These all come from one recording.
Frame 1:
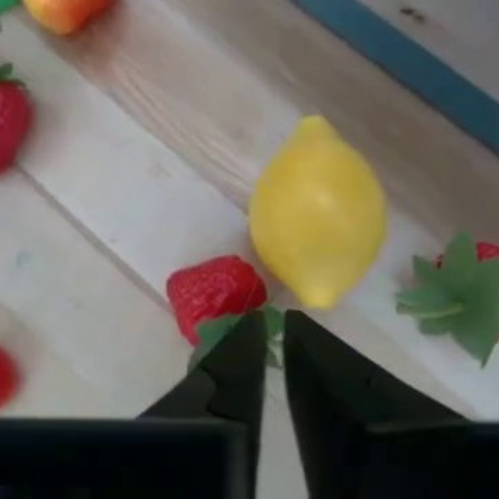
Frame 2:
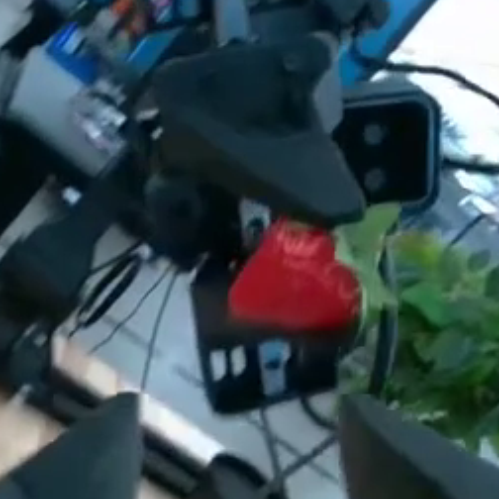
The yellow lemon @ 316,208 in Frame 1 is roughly 0.044 m across.
